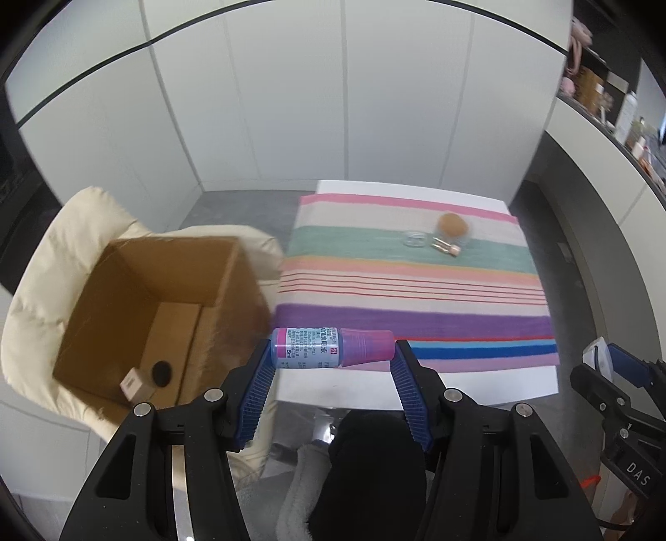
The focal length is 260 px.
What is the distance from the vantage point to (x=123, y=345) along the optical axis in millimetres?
379

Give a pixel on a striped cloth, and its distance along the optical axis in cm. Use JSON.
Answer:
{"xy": [416, 287], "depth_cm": 46.7}

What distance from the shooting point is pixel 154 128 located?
848 mm

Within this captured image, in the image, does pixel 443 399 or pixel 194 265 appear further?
pixel 194 265

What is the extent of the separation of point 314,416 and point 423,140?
1.167 meters

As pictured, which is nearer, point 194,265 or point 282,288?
point 194,265

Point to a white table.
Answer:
[463,385]

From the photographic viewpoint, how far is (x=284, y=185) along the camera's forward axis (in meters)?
1.307

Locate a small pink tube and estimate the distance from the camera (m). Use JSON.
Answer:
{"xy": [446, 248], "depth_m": 0.499}

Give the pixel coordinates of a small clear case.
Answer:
(415, 240)

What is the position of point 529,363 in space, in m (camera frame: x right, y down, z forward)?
(0.381, 0.157, 0.367)

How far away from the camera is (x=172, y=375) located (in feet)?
1.350

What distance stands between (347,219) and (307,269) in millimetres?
161

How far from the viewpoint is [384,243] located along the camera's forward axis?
1.721 ft

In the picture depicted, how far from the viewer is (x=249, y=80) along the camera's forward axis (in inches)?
31.32

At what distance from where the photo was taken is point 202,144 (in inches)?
43.39

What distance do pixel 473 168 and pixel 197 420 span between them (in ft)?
4.301

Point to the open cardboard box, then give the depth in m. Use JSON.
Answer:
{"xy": [167, 308], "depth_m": 0.496}

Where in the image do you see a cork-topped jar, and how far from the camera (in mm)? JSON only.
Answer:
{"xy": [454, 227], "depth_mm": 492}

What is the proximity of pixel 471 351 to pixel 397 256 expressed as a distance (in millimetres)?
236

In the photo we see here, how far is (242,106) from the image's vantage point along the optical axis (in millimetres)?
913

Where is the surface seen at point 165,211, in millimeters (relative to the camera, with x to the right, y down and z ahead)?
(-868, -370, 1105)

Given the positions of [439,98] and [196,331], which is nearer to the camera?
[196,331]
